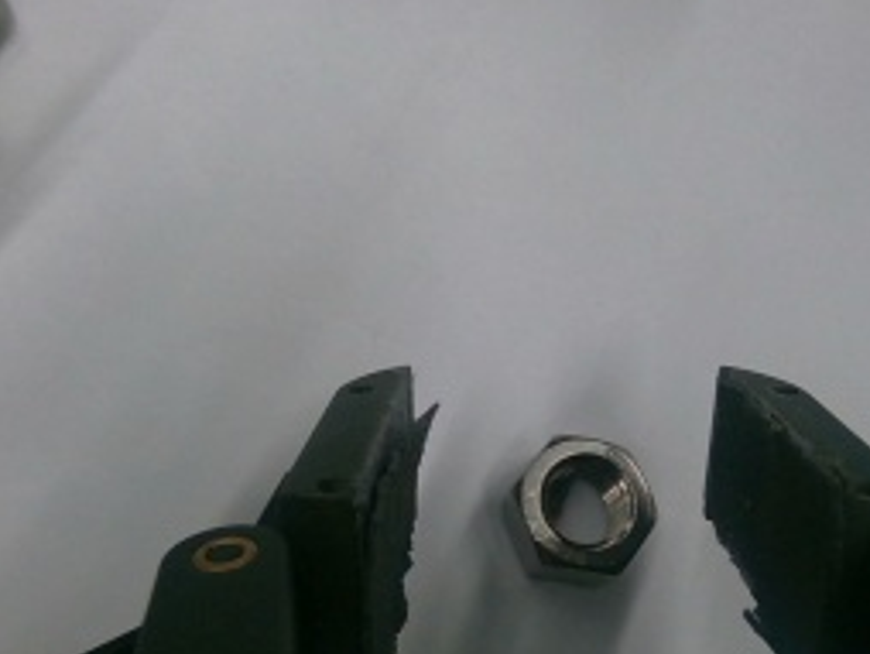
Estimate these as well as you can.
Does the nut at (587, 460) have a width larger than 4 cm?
No
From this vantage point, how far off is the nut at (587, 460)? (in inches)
It's roughly 4.6 in from the lens.
